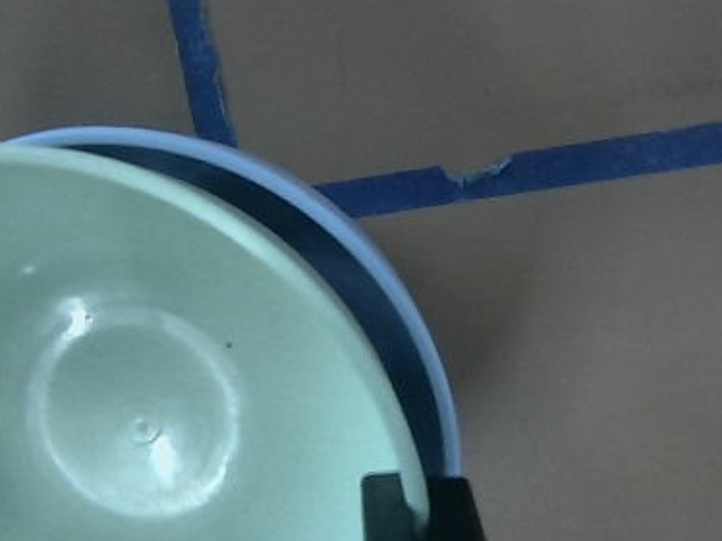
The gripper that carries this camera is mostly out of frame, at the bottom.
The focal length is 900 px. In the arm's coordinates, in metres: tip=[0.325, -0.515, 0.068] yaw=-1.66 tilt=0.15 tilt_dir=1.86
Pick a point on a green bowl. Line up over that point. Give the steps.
Green bowl: at (51, 410)
Spot straight below the gripper: (426, 451)
Gap right in the image: about -0.085 m
Gap up in the image: about 0.006 m
Image right, in the arm's axes = (cos(yaw), sin(yaw)) = (cos(-1.66), sin(-1.66)) = (-0.089, -0.996)
Image up, in the arm's axes = (-sin(yaw), cos(yaw)) = (0.996, -0.089)
Move = gap right * image right + gap up * image up = -0.085 * (-0.089, -0.996) + 0.006 * (0.996, -0.089) = (0.014, 0.084) m
Target = tip + move = (0.325, -0.515) + (0.014, 0.084) = (0.339, -0.431) m
Distance to move = sqrt(0.014^2 + 0.084^2) = 0.085 m
Lined up before moving (within 0.02 m)? 0.085 >= 0.02, so no
